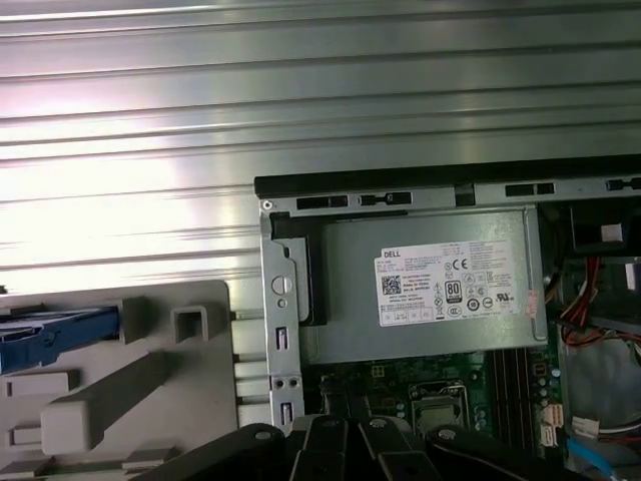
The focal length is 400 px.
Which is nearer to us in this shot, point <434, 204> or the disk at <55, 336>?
point <434, 204>
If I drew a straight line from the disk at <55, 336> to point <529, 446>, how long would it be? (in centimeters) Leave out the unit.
39.0
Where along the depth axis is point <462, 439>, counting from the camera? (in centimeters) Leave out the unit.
10.8
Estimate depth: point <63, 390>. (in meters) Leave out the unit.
0.349
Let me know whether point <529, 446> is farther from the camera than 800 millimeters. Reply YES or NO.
NO
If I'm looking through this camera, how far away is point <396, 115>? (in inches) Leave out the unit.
15.1
